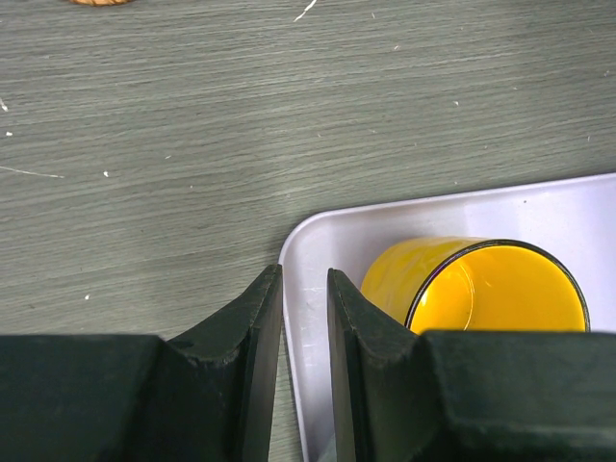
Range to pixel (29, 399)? 1.2 in from the camera.
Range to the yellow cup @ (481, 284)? 9.0 in from the camera.
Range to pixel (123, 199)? 8.6 in from the camera.
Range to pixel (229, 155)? 9.0 in from the camera.
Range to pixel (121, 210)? 8.6 in from the camera.
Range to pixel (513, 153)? 10.1 in from the camera.
